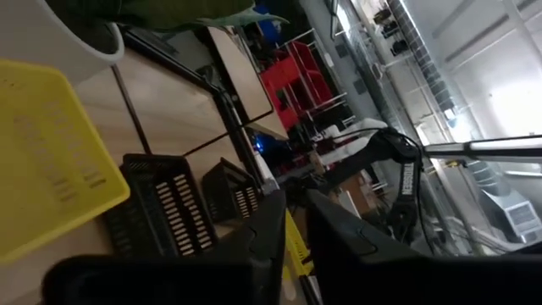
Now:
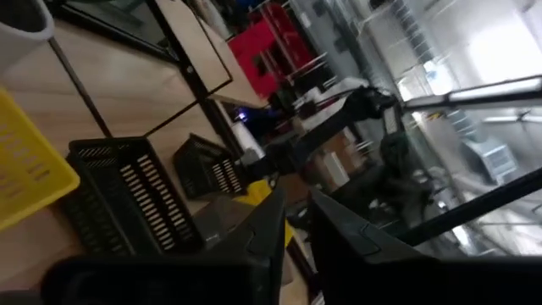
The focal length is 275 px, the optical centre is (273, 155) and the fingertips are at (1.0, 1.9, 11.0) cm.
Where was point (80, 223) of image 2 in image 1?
[119, 234]
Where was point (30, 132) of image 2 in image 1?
[96, 142]
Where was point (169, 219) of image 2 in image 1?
[197, 240]
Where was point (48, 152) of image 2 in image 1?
[107, 161]
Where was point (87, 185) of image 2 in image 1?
[134, 198]
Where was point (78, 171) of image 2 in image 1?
[129, 183]
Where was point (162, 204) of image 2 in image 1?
[191, 225]
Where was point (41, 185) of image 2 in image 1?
[96, 193]
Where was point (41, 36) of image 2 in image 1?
[114, 58]
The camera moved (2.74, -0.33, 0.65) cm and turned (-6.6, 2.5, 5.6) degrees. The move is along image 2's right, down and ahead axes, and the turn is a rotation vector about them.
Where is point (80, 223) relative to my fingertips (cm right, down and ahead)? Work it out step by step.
In image 1: (119, 234)
Lens distortion: small
Corrected for the turn = (119, 234) rotated by (6.6, -2.5, -5.6) degrees = (115, 217)
Shift in x = 115 - 80 = 35 px
Pixels from centre = 115 - 273 = -158 px
Depth = (focal length · move right - pixels from centre · move ahead) / shift = (275 · 2.74 - (-158) · 0.65) / 35 = (753.5 - (-102.7)) / 35 = 856.2 / 35 = 24.5 cm
Right of the camera ≈ -17.4 cm
Down from the camera ≈ 6.1 cm
Offset = (right, down, depth) - fingertips = (-17.4, 6.1, 24.5) - (1.0, 1.9, 11.0) = (-18.4, 4.2, 13.5) cm
Between the fingers? no
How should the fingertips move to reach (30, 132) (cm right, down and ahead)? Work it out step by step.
In image 1: (96, 142)
Lens distortion: small
Corrected for the turn = (96, 142) rotated by (6.6, -2.5, -5.6) degrees = (75, 128)
Shift in x = 75 - 30 = 45 px
Pixels from centre = 75 - 273 = -198 px
Depth = (focal length · move right - pixels from centre · move ahead) / shift = (275 · 2.74 - (-198) · 0.65) / 45 = (753.5 - (-128.7)) / 45 = 882.2 / 45 = 19.6 cm
Right of the camera ≈ -17.5 cm
Down from the camera ≈ -1.6 cm
Offset = (right, down, depth) - fingertips = (-17.5, -1.6, 19.6) - (1.0, 1.9, 11.0) = (-18.5, -3.5, 8.6) cm
Between the fingers? no
